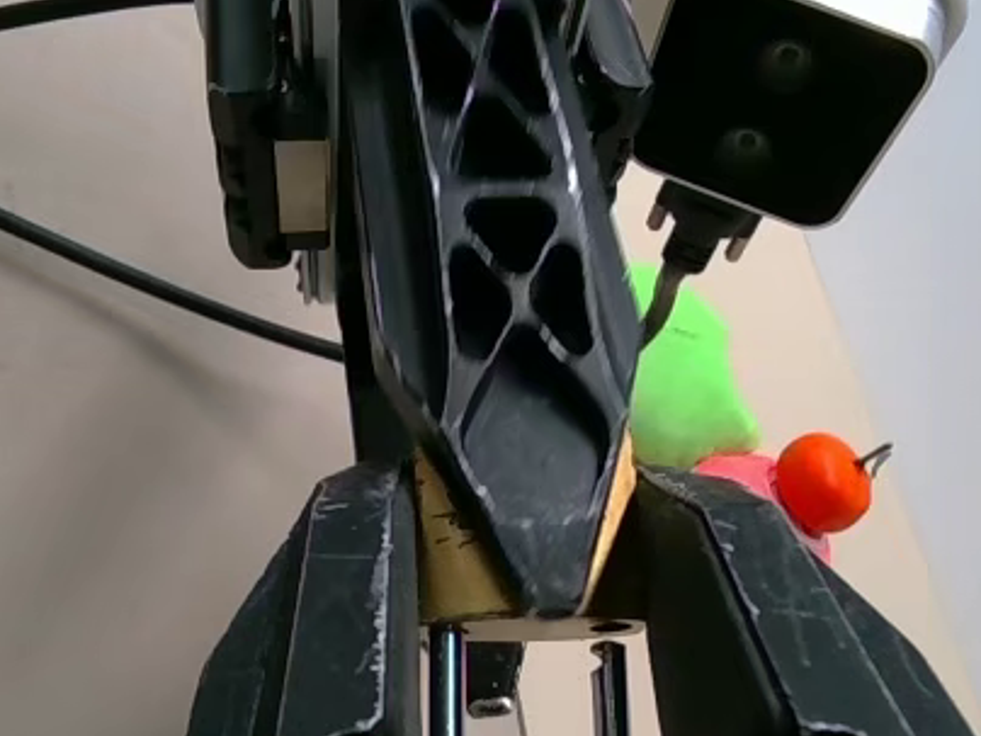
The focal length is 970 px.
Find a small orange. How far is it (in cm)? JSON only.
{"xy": [819, 472], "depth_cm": 38.5}
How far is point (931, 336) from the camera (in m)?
0.66
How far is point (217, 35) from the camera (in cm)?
13.4
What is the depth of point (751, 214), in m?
0.18
